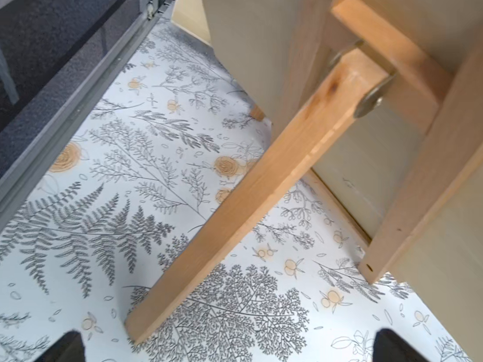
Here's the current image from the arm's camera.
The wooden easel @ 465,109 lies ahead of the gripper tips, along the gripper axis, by 4 centimetres.
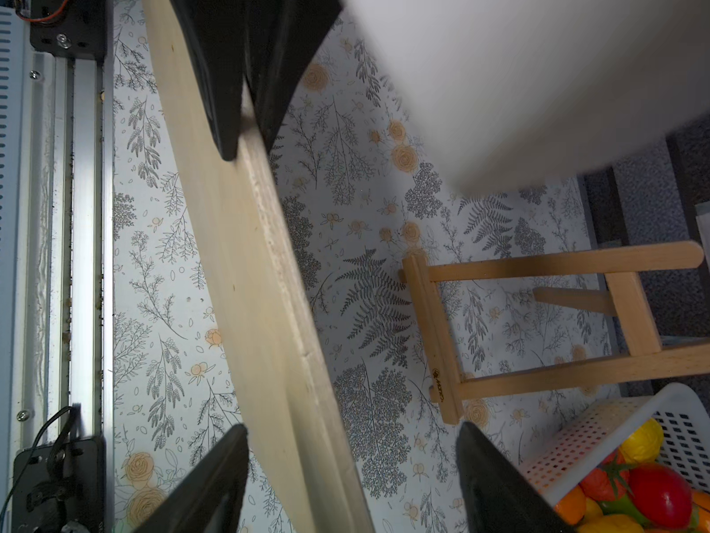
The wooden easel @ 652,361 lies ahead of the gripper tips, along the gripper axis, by 12 centimetres.
